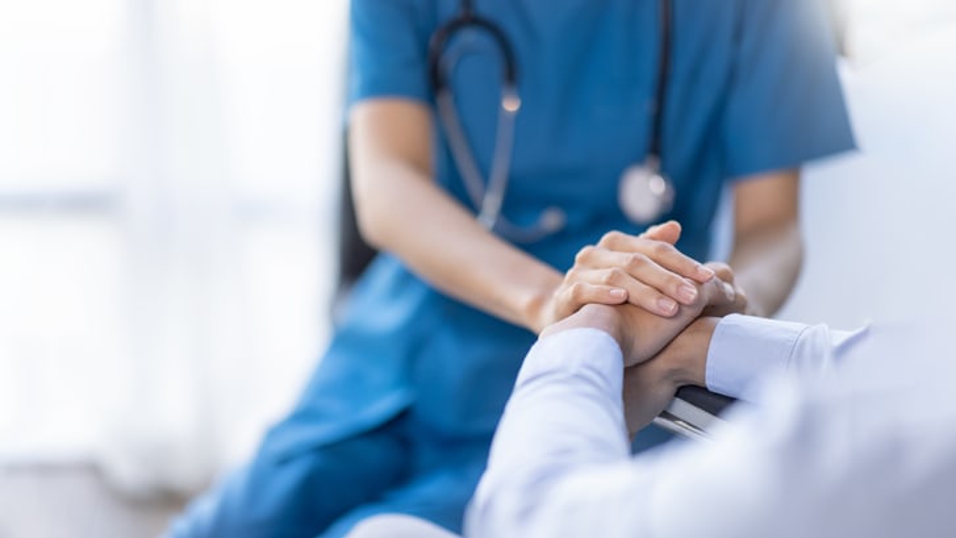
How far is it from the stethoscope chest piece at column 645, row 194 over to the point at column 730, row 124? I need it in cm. Estimated: 10.0 cm.
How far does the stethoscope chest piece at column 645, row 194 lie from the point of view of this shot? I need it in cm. It's about 130.7 cm away.
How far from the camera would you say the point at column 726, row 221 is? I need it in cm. 134.3 cm from the camera.
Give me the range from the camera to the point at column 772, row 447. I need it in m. Roughly 0.753 m.
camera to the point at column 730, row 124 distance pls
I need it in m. The point at column 730, row 124 sits about 1.346 m away.
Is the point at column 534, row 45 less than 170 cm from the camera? Yep.
